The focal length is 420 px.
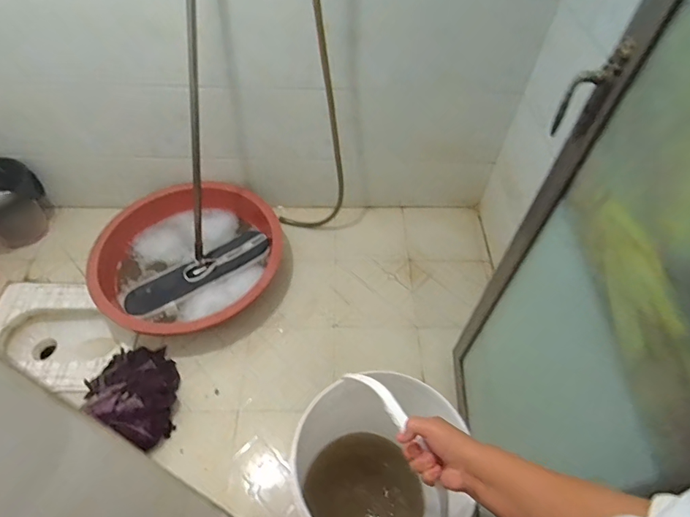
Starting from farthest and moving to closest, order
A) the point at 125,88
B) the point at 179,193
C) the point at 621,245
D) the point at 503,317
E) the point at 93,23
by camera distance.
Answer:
the point at 179,193
the point at 125,88
the point at 93,23
the point at 503,317
the point at 621,245

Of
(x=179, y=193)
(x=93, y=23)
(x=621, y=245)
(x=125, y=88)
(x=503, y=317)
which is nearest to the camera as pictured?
(x=621, y=245)

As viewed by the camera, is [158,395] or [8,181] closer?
[158,395]

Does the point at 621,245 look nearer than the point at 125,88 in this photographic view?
Yes

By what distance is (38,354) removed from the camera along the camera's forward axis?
1.602 metres

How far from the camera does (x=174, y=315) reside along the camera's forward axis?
59.84 inches

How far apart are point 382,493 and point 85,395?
3.378 ft

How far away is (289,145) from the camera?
1.633 metres

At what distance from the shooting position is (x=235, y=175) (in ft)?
5.846

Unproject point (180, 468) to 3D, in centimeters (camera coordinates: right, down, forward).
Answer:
(-47.7, 60.8, 122.2)

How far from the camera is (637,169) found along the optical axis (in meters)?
0.557

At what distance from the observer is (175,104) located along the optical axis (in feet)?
4.784

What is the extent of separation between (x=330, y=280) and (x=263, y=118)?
2.161ft

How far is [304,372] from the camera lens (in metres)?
1.426

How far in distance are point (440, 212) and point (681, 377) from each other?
4.671 ft

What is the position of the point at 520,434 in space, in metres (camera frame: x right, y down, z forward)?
(0.504, 0.504, 1.211)

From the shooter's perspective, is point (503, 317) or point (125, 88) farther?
point (125, 88)

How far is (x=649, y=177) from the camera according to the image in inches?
21.16

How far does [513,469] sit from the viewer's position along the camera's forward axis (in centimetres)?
44.9

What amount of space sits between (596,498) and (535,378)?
2.665 ft

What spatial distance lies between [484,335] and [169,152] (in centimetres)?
129.5

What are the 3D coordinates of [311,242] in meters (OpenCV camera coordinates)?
(-0.140, -0.066, 1.778)

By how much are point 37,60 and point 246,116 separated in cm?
68.8
